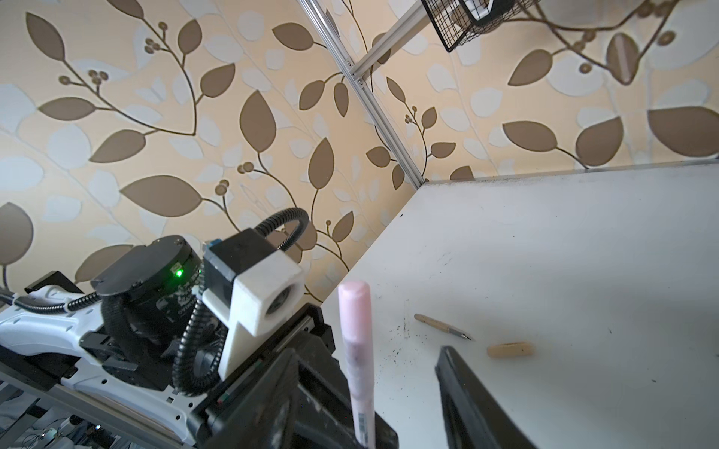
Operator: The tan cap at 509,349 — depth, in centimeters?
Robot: 34.6
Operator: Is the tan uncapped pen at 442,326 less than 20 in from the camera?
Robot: yes
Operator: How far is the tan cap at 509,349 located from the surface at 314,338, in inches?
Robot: 11.8
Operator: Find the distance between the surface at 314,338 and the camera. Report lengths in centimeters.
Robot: 18.0
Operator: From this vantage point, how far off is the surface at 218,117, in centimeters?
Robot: 66.2
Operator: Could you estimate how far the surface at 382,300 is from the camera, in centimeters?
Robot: 59.4
